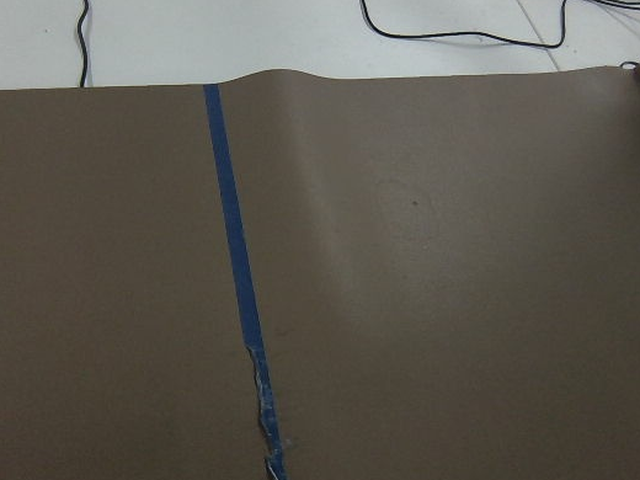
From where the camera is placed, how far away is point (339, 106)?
41.3cm

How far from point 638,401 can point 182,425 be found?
0.26 meters

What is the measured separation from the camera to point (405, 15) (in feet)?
2.15

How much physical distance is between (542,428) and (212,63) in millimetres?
438

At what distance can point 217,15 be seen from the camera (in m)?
0.60

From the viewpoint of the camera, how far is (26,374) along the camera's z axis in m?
0.28

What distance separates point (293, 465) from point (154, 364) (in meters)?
0.09

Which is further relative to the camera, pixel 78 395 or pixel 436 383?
pixel 436 383

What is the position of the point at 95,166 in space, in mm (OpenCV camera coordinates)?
(-138, -45, 354)

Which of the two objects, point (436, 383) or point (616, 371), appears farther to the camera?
point (616, 371)

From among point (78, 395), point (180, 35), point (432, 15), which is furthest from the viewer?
point (432, 15)

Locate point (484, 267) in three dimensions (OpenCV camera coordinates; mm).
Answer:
(104, 18, 360)

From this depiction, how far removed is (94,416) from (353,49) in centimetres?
46.1

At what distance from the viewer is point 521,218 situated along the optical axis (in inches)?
15.20

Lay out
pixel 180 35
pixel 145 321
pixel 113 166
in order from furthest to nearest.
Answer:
pixel 180 35 → pixel 113 166 → pixel 145 321

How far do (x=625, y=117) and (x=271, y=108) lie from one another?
288mm

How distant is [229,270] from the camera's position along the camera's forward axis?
1.085 ft

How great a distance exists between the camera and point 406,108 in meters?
0.42

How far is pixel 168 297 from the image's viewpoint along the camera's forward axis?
317 millimetres

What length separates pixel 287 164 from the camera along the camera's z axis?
14.85 inches

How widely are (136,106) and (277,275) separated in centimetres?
15.4

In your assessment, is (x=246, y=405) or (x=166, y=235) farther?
(x=166, y=235)

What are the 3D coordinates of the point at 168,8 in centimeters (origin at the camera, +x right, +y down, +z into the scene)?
(-15.8, -24.1, 59.5)
